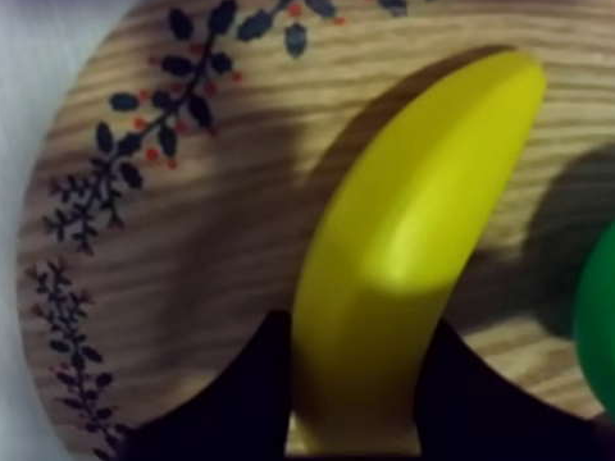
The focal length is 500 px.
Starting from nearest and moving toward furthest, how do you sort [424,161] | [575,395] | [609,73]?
[424,161] < [609,73] < [575,395]

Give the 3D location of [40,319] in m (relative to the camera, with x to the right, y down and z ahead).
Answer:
(-0.087, 0.029, 0.142)

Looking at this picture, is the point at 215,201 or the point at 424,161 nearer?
the point at 424,161

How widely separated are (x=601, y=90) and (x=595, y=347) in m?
0.069

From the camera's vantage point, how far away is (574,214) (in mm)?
132

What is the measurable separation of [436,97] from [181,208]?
0.071 metres

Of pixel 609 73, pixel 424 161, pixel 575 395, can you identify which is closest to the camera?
pixel 424 161

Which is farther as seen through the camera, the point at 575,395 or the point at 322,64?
the point at 575,395

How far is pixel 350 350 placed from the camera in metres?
0.099

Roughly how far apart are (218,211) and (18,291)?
7.3 cm

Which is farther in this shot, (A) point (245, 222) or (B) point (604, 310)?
(A) point (245, 222)

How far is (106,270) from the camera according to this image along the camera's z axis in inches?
5.35

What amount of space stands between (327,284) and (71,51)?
95mm

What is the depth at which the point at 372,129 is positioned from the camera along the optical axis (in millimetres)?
120

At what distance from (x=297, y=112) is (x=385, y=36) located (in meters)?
0.028

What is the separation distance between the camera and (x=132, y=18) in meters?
0.105

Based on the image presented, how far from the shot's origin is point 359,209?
9.6 centimetres

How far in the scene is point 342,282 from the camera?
9.7 cm

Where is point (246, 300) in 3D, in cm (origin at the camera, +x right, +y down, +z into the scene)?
(-1.8, 2.0, 14.4)

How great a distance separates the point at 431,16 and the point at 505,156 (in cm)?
3.9

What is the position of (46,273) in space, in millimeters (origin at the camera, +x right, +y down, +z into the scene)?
(-80, 13, 136)

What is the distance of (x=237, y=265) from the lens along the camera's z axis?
13.8 centimetres

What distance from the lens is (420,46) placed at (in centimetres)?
11.0
